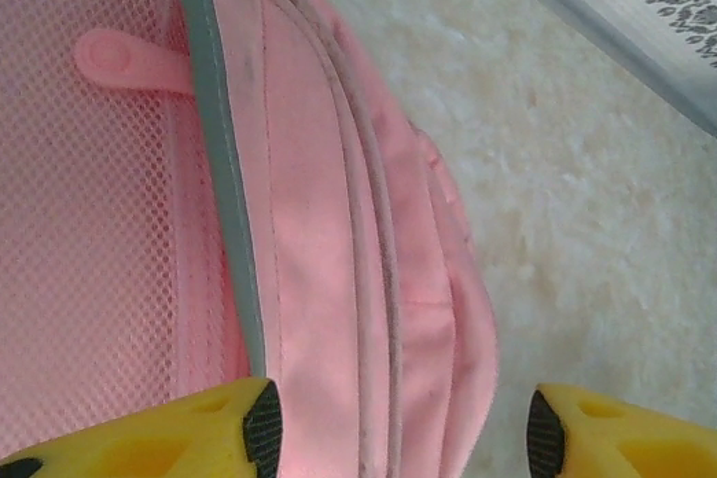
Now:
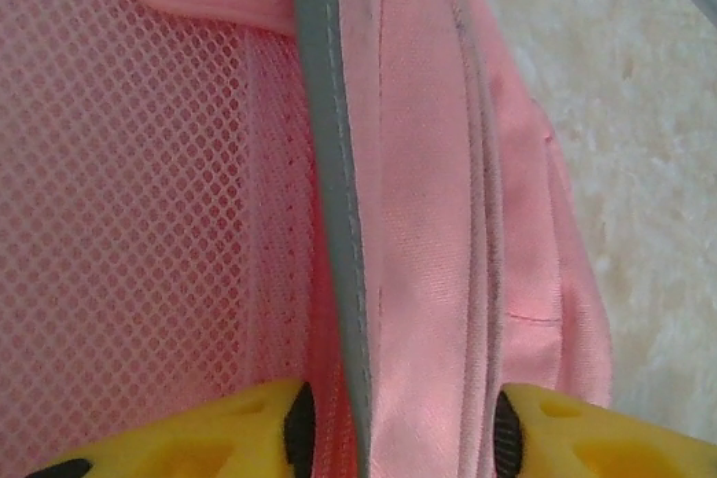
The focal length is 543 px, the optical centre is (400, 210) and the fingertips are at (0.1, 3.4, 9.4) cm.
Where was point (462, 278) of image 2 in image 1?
[348, 263]
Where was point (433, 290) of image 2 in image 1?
[325, 274]
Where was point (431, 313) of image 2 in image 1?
[325, 292]
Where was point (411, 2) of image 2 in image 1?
[288, 65]
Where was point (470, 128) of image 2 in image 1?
[345, 151]
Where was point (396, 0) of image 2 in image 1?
[275, 65]
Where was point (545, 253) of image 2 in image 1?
[431, 248]
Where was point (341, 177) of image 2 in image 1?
[232, 190]
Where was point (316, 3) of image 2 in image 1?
[208, 73]
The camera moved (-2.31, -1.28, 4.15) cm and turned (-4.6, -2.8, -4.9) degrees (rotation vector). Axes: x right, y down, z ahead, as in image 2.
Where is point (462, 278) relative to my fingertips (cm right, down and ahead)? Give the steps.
Same point in image 1: (348, 263)
Lens distortion: small
Without the rotation = (348, 263) rotated by (4.6, 2.8, 4.9) degrees = (372, 216)
Parallax in x = 372 − 462 = -90 px
Pixels from centre = 372 − 400 = -28 px
Depth = (focal length × move right − pixels from centre × move ahead) / parallax = (543 × (-2.31) − (-28) × 4.15) / (-90) = (-1254.33 − (-116.2)) / (-90) = -1138.13 / (-90) = 12.6 cm
Right of the camera = (x − centre x) × depth / focal length = (462 − 400) × 12.6 / 543 = 1.4 cm
Down from the camera = (y − centre y) × depth / focal length = (278 − 210) × 12.6 / 543 = 1.6 cm
From the fingertips = (right, down, depth) − fingertips = (1.4, 1.6, 12.6) − (0.1, 3.4, 9.4) = (1.3, -1.8, 3.2) cm
Between the fingers? no
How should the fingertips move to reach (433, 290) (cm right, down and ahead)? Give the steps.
Same point in image 1: (325, 274)
Lens distortion: small
Without the rotation = (325, 274) rotated by (4.6, 2.8, 4.9) degrees = (349, 225)
Parallax in x = 349 − 433 = -84 px
Pixels from centre = 349 − 400 = -51 px
Depth = (focal length × move right − pixels from centre × move ahead) / parallax = (543 × (-2.31) − (-51) × 4.15) / (-84) = (-1254.33 − (-211.65)) / (-84) = -1042.68 / (-84) = 12.4 cm
Right of the camera = (x − centre x) × depth / focal length = (433 − 400) × 12.4 / 543 = 0.8 cm
Down from the camera = (y − centre y) × depth / focal length = (290 − 210) × 12.4 / 543 = 1.8 cm
From the fingertips = (right, down, depth) − fingertips = (0.8, 1.8, 12.4) − (0.1, 3.4, 9.4) = (0.7, -1.6, 3.0) cm
Between the fingers? no
